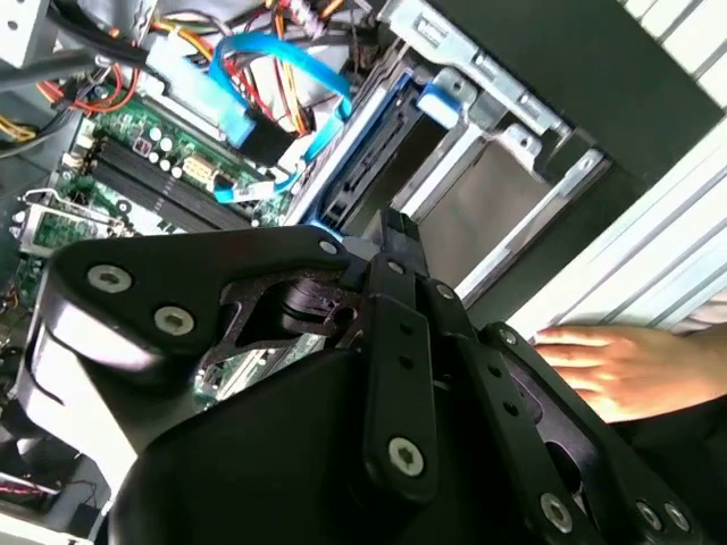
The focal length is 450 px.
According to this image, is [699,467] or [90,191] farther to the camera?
[699,467]

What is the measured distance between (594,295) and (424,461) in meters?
0.397

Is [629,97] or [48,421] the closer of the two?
[48,421]

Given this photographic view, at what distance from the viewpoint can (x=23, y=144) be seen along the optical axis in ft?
1.005

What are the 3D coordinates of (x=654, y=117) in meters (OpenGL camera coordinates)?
(0.105, 0.055, -0.160)

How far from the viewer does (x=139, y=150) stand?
0.317m

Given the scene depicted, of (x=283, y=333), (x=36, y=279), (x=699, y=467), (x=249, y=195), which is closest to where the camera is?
(x=283, y=333)

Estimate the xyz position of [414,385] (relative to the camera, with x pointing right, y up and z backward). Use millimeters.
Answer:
(9, -20, -79)

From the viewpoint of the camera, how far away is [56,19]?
0.204 m

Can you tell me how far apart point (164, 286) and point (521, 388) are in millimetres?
87

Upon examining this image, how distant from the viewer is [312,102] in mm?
317

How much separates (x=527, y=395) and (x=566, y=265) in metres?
0.096

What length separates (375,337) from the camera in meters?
0.086

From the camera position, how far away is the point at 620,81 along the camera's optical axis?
0.154m

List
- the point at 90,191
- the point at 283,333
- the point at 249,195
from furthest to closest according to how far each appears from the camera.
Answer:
the point at 90,191 → the point at 249,195 → the point at 283,333

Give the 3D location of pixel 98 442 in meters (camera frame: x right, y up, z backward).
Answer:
(-0.043, -0.028, -0.072)

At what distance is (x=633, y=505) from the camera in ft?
0.268

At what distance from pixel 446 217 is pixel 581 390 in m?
0.220

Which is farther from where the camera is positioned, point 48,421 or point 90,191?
point 90,191

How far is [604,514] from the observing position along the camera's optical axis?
85mm

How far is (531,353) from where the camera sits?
4.66 inches

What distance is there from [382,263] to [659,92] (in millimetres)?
120

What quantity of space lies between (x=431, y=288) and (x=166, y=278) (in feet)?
0.235
